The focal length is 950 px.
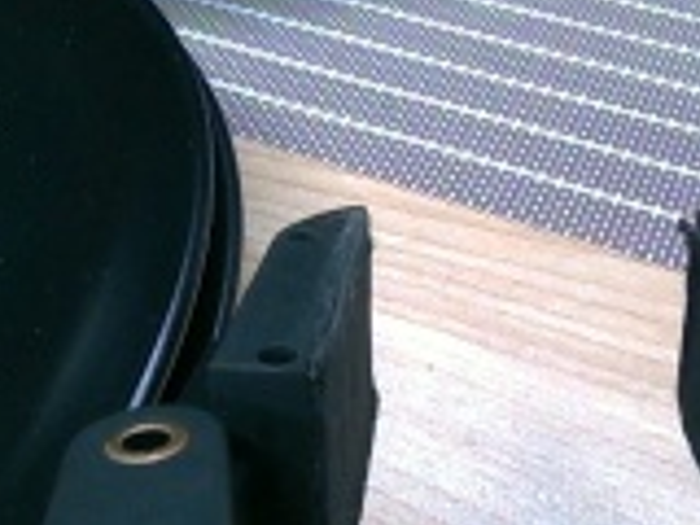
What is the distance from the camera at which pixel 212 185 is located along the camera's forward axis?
0.139m

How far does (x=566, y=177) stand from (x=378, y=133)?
40 mm

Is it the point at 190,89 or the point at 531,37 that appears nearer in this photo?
the point at 190,89

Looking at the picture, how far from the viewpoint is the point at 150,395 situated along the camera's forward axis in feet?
0.325

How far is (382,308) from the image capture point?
16.9cm

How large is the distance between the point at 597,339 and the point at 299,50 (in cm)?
10.0

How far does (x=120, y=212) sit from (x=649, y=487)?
91 millimetres

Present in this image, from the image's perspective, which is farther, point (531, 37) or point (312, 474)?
point (531, 37)

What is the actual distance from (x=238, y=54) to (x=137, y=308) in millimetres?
106

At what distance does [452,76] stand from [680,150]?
52 mm

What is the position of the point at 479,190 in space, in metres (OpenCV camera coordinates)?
(0.026, -0.014, 0.185)

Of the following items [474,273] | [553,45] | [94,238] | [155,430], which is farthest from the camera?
[553,45]

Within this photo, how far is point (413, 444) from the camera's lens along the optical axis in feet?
0.497

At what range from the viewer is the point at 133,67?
16.4 centimetres

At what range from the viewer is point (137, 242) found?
0.139 m

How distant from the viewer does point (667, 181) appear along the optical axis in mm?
181

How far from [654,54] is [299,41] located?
8.0 cm

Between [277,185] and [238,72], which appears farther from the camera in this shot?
[238,72]

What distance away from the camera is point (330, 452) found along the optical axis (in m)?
0.079

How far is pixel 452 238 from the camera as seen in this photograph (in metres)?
0.178

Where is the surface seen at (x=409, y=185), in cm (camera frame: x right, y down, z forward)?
(1.2, -1.5, 18.7)

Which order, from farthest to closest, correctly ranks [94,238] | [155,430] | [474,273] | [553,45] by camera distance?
[553,45] → [474,273] → [94,238] → [155,430]

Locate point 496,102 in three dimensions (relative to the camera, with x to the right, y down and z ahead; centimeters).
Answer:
(3.2, -3.4, 20.1)
